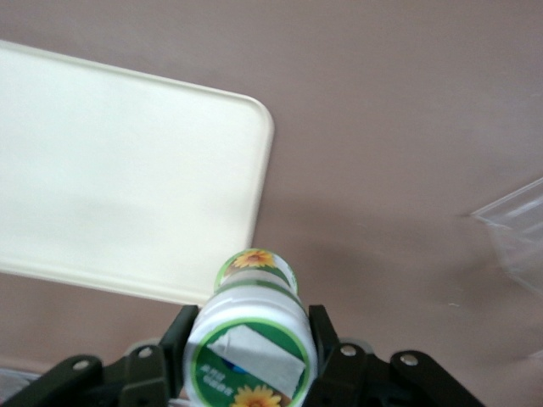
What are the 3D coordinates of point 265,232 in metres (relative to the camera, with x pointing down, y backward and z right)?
(0.036, -0.412, -0.012)

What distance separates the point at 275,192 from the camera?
0.400 meters

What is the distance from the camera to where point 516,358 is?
0.463 meters

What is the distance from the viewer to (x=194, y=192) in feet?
1.298

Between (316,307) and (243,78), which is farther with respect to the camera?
(243,78)

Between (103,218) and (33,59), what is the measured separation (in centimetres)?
19.1

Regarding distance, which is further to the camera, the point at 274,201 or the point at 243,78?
the point at 274,201

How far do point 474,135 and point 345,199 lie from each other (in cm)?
17.2

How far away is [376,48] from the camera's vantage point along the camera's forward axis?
1.201ft

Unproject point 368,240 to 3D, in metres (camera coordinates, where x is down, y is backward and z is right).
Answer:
(0.047, -0.417, 0.119)

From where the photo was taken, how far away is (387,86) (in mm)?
376

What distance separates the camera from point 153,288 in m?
0.422

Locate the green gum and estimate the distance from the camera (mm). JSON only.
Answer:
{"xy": [249, 339], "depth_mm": 122}

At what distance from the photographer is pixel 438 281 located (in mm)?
433

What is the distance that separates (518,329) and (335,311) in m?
0.261

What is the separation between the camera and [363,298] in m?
0.436

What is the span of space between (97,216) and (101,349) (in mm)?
191

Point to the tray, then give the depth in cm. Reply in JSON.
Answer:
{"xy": [119, 178], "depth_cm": 39.0}

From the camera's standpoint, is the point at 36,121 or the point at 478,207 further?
the point at 478,207
